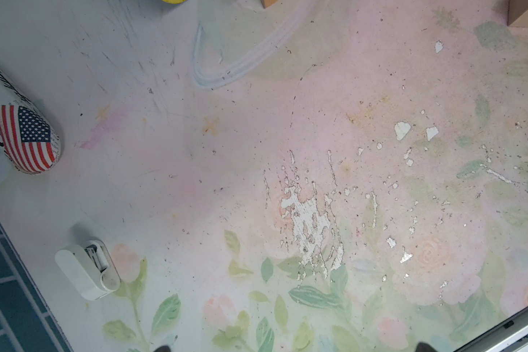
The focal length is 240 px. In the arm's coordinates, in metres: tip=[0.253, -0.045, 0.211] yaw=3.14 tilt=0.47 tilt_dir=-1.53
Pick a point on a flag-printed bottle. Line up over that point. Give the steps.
Flag-printed bottle: at (8, 127)
Where the gripper would land: (296, 253)
Gap right in the picture: about -0.314 m
Gap up in the picture: about 0.137 m
Picture right, in the arm's axes = (cos(yaw), sin(yaw)) = (cos(3.14), sin(3.14)) = (-1.000, 0.002)
Picture up, in the arm's axes = (-sin(yaw), cos(yaw)) = (-0.002, -1.000)
Move = gap right * picture right + gap up * picture up = -0.314 * (-1.000, 0.002) + 0.137 * (-0.002, -1.000) = (0.314, -0.138) m
New position = tip + move = (0.253, -0.045) + (0.314, -0.138) = (0.567, -0.183) m
Distance to move = sqrt(0.314^2 + (-0.138)^2) = 0.343 m
Lined up before the move (within 0.02 m)? 0.343 >= 0.02, so no
